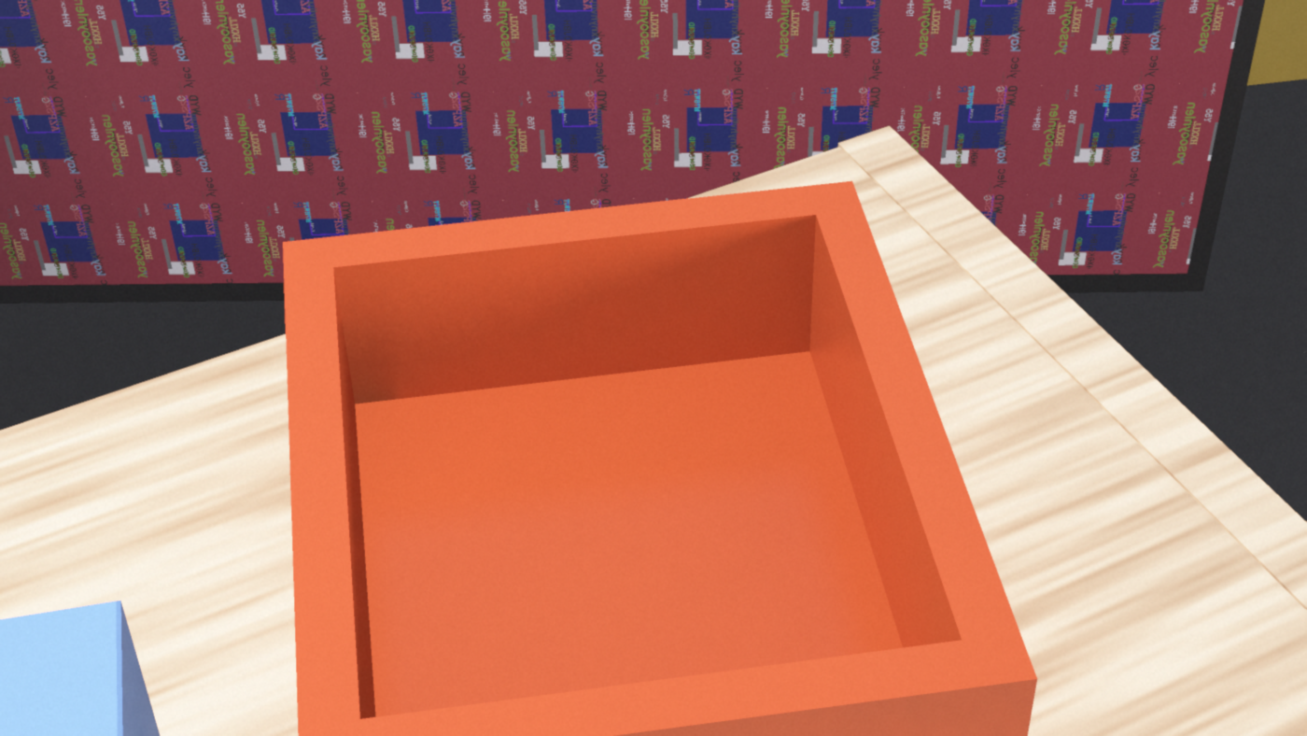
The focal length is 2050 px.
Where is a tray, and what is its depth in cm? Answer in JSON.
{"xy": [631, 484], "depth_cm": 29.2}
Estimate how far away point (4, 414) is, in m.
1.060
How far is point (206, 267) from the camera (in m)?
0.916
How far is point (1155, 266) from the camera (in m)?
0.913
